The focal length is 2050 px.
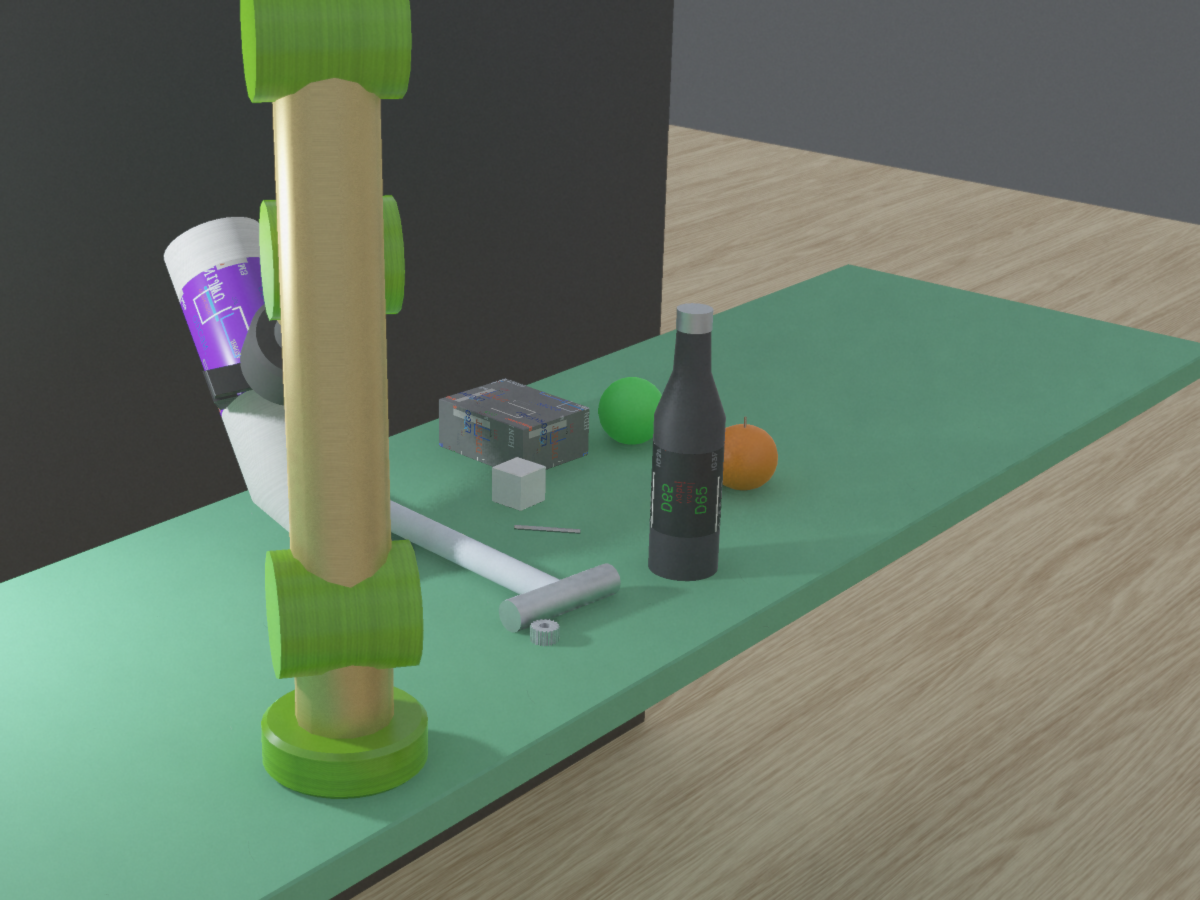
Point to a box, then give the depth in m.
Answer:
(513, 425), 1.931 m

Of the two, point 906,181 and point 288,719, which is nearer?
point 288,719

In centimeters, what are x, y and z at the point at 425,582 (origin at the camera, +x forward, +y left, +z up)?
(171.7, 14.6, -11.1)

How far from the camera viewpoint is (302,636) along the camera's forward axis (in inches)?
53.09

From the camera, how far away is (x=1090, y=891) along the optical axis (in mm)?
2731

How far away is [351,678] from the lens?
4.526 feet

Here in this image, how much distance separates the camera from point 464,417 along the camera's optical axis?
1.976 m

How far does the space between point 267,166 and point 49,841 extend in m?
1.064

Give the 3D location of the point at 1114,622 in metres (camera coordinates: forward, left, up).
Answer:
(3.509, -0.879, -0.295)

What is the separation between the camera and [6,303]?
78.86 inches

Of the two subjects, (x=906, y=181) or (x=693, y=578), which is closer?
(x=693, y=578)

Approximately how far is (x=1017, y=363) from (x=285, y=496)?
96.8 centimetres

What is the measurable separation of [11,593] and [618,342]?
1294 millimetres

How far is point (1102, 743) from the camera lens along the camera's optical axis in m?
3.111

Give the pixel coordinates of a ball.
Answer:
(629, 410)

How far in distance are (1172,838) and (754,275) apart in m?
2.794

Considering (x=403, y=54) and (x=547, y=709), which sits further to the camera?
(x=547, y=709)

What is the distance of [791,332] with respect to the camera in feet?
7.840

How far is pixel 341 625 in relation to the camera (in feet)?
4.443
